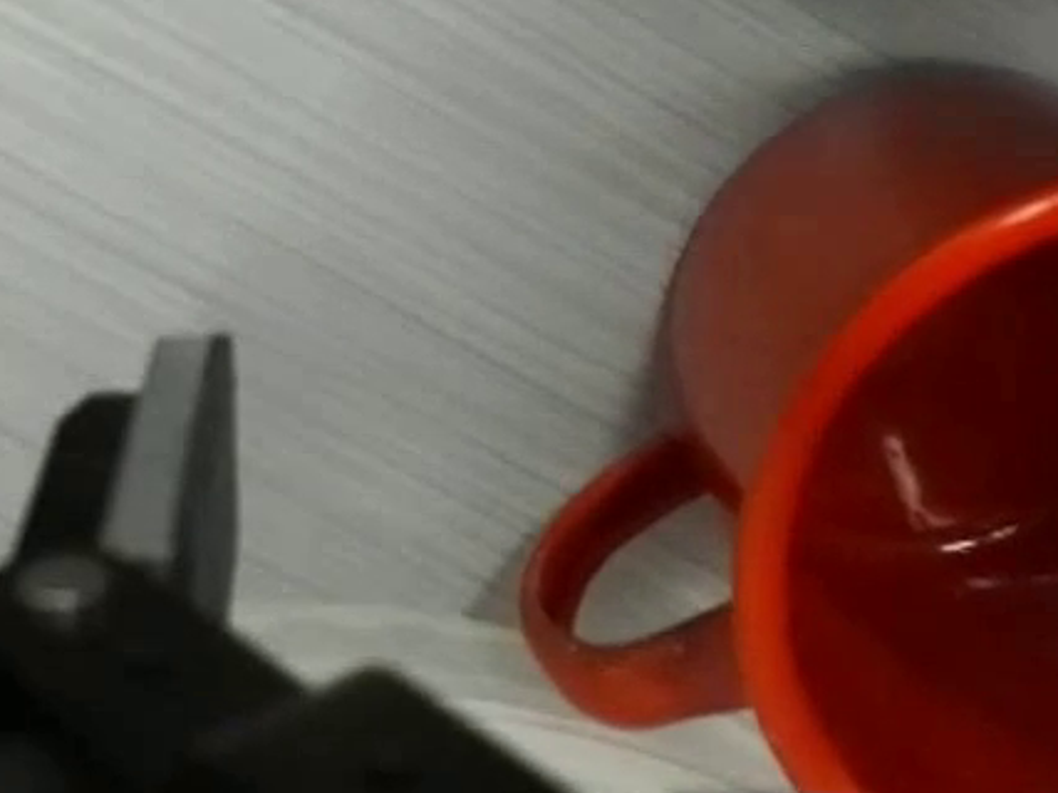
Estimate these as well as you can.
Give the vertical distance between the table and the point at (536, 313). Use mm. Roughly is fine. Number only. 0
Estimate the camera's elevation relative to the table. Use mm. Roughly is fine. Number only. 258
